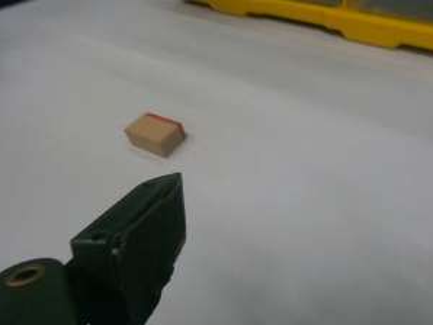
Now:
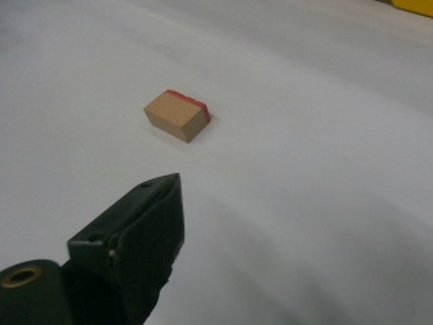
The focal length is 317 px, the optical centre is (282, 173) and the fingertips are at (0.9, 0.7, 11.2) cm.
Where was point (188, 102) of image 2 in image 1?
[165, 122]
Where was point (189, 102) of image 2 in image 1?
[166, 122]
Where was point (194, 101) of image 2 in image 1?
[170, 121]
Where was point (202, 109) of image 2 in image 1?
[178, 127]
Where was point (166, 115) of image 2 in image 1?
[145, 133]
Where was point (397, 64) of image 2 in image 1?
[350, 85]
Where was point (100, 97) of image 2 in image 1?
[83, 123]
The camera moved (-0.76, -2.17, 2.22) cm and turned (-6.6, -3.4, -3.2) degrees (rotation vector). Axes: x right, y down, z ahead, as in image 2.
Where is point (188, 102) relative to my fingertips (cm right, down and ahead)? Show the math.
Match in image 1: (165, 122)
Lens distortion: small
Without the rotation = (165, 122) rotated by (6.6, 3.4, 3.2) degrees = (187, 79)
Shift in y = 79 - 102 = -23 px
Pixels from centre = 79 - 173 = -94 px
Depth = (focal length * move down - pixels from centre * move ahead) / shift = (317 * (-2.17) - (-94) * 2.22) / (-23) = (-687.89 - (-208.68)) / (-23) = -479.21 / (-23) = 20.8 cm
Right of the camera = (x - centre x) * depth / focal length = (188 - 282) * 20.8 / 317 = -6.2 cm
Down from the camera = (y - centre y) * depth / focal length = (102 - 173) * 20.8 / 317 = -4.7 cm
Offset = (right, down, depth) - fingertips = (-6.2, -4.7, 20.8) - (0.9, 0.7, 11.2) = (-7.1, -5.4, 9.6) cm
Is that point where the fingertips would close? no
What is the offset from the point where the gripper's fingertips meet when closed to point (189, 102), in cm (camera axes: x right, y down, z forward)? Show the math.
Match in image 1: (166, 122)
Lens distortion: small
Without the rotation = (166, 122) rotated by (6.6, 3.4, 3.2) degrees = (188, 79)
Shift in y = 79 - 102 = -23 px
Pixels from centre = 79 - 173 = -94 px
Depth = (focal length * move down - pixels from centre * move ahead) / shift = (317 * (-2.17) - (-94) * 2.22) / (-23) = (-687.89 - (-208.68)) / (-23) = -479.21 / (-23) = 20.8 cm
Right of the camera = (x - centre x) * depth / focal length = (189 - 282) * 20.8 / 317 = -6.1 cm
Down from the camera = (y - centre y) * depth / focal length = (102 - 173) * 20.8 / 317 = -4.7 cm
Offset = (right, down, depth) - fingertips = (-6.1, -4.7, 20.8) - (0.9, 0.7, 11.2) = (-7.0, -5.4, 9.6) cm
Is that point where the fingertips would close? no
